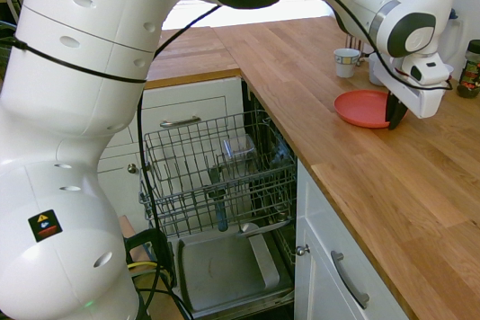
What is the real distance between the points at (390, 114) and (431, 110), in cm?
13.5
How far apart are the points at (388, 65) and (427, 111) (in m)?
0.154
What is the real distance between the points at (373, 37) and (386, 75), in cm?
19.9
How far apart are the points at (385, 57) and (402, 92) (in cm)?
9.7
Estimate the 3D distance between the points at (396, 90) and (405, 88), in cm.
3.3
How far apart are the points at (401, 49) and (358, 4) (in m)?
0.123
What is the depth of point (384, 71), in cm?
83.0
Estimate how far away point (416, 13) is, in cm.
61.1
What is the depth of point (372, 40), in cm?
65.2
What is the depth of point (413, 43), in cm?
63.2
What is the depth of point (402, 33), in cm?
61.0
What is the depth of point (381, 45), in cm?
63.9
